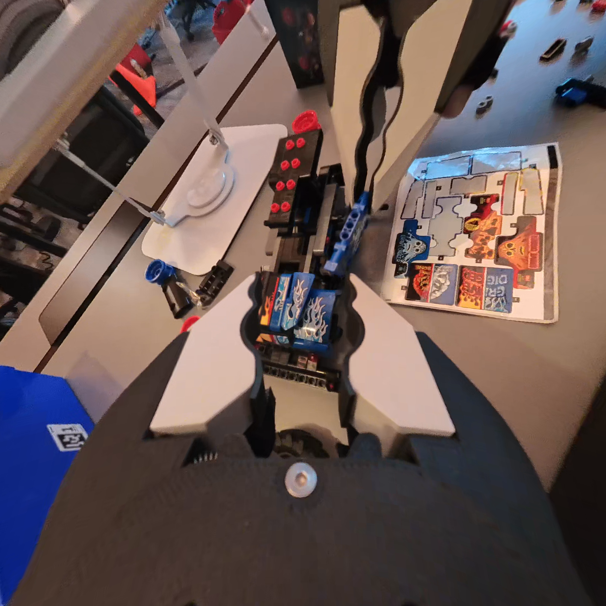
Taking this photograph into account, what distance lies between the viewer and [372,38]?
13.2cm

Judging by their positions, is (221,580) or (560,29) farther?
(560,29)

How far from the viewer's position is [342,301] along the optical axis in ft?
0.698

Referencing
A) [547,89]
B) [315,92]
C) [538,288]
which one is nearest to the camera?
[538,288]

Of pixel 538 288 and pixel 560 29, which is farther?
pixel 560 29

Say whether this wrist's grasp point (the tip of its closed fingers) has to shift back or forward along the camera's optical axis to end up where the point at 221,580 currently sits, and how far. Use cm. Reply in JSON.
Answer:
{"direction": "back", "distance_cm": 11.4}

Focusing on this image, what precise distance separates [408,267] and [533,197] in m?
0.097

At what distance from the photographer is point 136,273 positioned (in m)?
0.354

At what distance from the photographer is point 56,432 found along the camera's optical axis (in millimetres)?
240

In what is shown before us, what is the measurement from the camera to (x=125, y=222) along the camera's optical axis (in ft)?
1.379

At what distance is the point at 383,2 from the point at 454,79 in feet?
0.195

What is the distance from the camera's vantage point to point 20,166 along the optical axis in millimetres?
186

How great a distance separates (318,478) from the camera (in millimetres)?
50

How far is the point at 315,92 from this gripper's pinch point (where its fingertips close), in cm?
31.6

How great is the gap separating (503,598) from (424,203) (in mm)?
232

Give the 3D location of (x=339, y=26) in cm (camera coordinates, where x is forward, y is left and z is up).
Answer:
(13.8, -2.0, 15.0)

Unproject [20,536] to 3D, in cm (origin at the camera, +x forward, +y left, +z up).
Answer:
(14.6, 16.2, -13.4)

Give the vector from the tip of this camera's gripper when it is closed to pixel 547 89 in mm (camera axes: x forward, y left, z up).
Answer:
(54, -198, 157)

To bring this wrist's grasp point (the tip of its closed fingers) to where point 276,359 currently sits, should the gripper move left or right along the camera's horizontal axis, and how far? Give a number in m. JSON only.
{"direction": "left", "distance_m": 0.021}

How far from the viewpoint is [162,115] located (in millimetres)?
2350

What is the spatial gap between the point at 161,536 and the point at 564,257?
0.778 feet

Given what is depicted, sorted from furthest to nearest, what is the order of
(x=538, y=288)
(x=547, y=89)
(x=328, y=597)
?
(x=547, y=89) → (x=538, y=288) → (x=328, y=597)

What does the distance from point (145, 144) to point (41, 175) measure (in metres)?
0.408

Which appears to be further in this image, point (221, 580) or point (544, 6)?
point (544, 6)

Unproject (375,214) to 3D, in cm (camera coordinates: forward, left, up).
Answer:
(23.2, -6.6, 8.0)

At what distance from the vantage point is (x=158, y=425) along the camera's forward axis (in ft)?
0.204

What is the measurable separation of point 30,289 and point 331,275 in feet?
7.238
